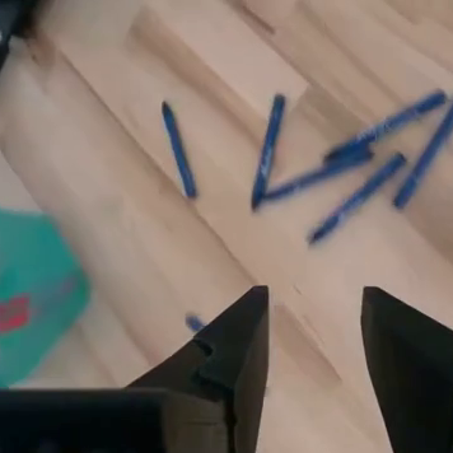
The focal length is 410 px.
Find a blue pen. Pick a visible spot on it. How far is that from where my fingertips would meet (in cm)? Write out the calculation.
Where the fingertips would meet: pixel (320, 301), depth ~ 10.9 cm
Blue pen: pixel (390, 169), depth ~ 26.9 cm
Ahead = object depth - fingertip depth = 26.9 - 10.9 = 16.0 cm
Right of the fingertips ~ 6.1 cm
Down from the fingertips ~ -5.8 cm
Total distance = sqrt(ahead**2 + right**2 + down**2) = sqrt(16.0**2 + 6.1**2 + (-5.8)**2) = 18.1 cm
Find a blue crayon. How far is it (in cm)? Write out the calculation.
Position in the image: (434, 101)
Opposite edges: (325, 160), (445, 95)
Span in the image = sqrt((445 - 325)**2 + (160 - 95)**2) = 136 px
Physical span ~ 8.5 cm
Distance = focal length * physical span / span in the image = 410 * 8.5 / 136 = 25.6 cm
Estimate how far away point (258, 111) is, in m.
0.31
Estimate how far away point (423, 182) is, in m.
0.26
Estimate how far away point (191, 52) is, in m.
0.34
